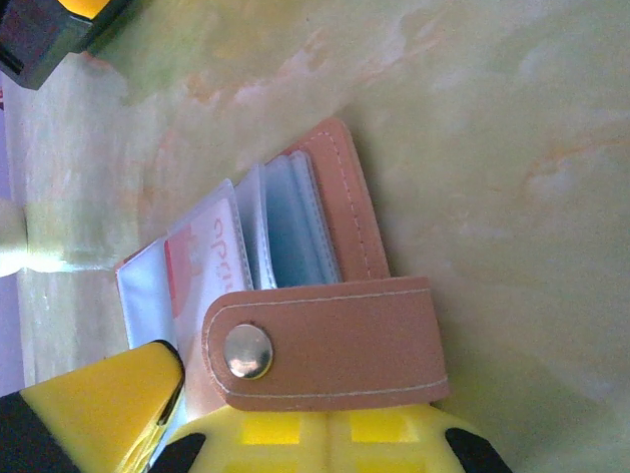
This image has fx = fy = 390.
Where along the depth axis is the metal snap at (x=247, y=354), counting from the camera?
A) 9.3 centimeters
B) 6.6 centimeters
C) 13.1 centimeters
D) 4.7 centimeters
B
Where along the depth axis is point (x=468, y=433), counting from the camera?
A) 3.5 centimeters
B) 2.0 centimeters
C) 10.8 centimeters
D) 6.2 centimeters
D
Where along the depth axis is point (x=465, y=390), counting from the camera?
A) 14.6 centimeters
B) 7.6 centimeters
B
